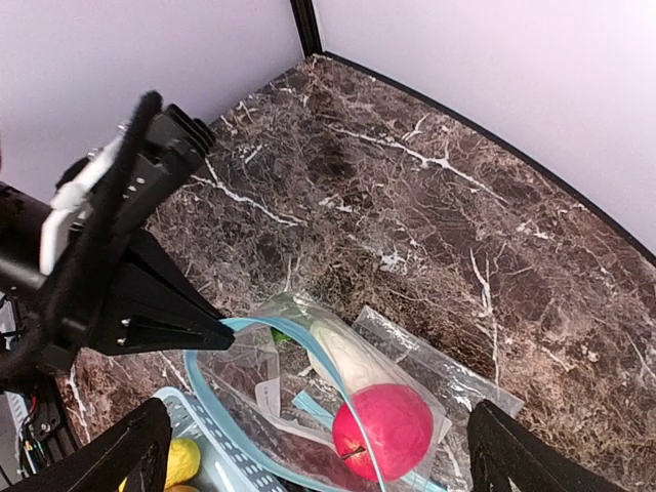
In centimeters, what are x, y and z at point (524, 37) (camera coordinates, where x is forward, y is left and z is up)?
(32.1, -24.8, 25.3)

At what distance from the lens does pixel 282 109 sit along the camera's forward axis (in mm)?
549

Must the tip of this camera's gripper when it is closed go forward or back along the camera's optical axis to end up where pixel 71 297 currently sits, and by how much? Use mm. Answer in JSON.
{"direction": "forward", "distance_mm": 29}

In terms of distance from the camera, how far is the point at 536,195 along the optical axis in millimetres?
396

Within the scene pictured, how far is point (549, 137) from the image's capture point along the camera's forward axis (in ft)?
1.280

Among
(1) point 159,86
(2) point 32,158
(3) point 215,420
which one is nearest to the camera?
(3) point 215,420

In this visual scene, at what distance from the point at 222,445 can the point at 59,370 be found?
163 millimetres

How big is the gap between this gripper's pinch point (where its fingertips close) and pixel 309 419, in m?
0.262

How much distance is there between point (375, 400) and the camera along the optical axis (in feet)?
0.742

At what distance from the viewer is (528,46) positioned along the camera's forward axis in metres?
0.326

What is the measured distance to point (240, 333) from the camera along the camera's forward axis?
20.8 centimetres

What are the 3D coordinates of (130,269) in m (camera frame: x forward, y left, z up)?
(0.151, 0.090, -0.011)

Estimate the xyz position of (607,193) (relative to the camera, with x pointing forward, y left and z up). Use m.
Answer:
(0.358, -0.389, 0.072)

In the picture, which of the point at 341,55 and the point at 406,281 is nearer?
the point at 406,281

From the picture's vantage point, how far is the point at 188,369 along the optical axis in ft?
0.654

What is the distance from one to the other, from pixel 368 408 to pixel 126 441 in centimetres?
18.2

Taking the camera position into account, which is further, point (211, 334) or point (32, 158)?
point (32, 158)

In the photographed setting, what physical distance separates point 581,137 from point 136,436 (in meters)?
0.508

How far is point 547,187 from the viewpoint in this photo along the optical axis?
398 millimetres

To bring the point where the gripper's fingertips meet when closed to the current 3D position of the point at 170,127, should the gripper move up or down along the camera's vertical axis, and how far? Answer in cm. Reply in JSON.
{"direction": "up", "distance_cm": 9.3}

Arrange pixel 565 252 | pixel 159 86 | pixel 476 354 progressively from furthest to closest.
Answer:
pixel 159 86 > pixel 565 252 > pixel 476 354

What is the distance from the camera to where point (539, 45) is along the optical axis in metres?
0.312

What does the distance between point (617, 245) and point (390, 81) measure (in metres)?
0.440

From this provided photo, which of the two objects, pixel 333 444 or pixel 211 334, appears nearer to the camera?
pixel 211 334

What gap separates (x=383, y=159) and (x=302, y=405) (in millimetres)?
325

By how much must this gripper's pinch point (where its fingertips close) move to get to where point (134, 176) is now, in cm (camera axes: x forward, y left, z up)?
(1.5, 6.4, 7.6)

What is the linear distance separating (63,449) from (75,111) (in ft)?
1.626
